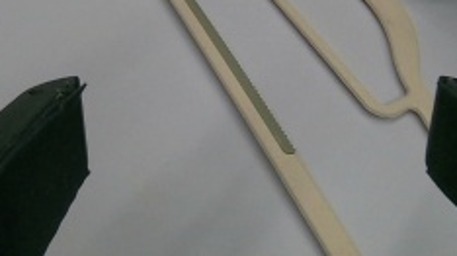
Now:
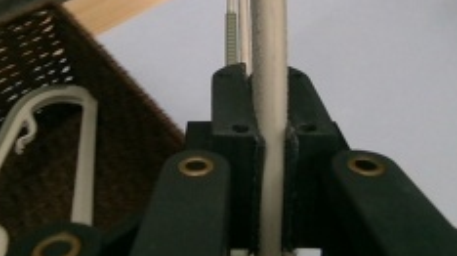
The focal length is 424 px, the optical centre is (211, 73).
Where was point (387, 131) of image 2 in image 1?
[174, 61]
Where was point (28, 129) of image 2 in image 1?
out of view
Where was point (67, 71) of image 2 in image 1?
out of view
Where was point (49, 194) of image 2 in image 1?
out of view
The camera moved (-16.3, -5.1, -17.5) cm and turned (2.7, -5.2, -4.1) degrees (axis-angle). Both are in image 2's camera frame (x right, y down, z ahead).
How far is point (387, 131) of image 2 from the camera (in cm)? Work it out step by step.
Same point in image 1: (174, 61)
Lens distortion: small
Without the rotation = (174, 61) rotated by (-2.7, 5.2, 4.1) degrees = (213, 80)
Disparity in x = 213 - 387 = -174 px
Pixels from centre = 213 - 211 = 2 px
Depth = (focal length * move right - pixels from centre * move ahead) / disparity = (424 * (-16.3) - 2 * (-17.5)) / (-174) = (-6911.2 - (-35)) / (-174) = -6876.2 / (-174) = 39.5 cm
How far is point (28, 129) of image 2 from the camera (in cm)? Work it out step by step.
Same point in image 1: out of view, so can't triangulate
Depth by eye ~ 33.4 cm
